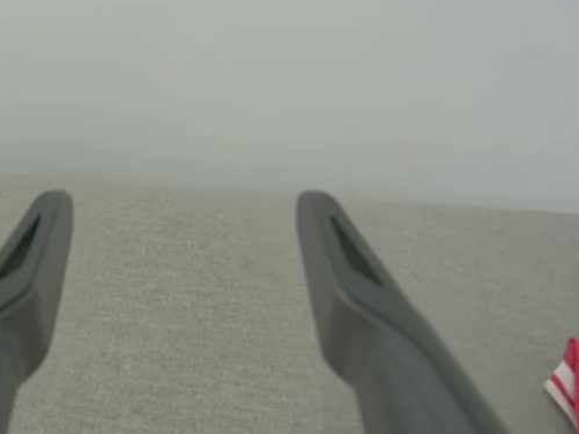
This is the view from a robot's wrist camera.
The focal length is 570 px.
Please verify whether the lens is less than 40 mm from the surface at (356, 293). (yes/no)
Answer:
no
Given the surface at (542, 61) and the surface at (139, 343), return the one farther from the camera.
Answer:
the surface at (542, 61)
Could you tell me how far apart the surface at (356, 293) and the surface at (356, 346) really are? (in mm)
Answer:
approx. 8 mm
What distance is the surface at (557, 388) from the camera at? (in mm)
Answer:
approx. 303 mm
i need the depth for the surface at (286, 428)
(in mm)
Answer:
approx. 268 mm
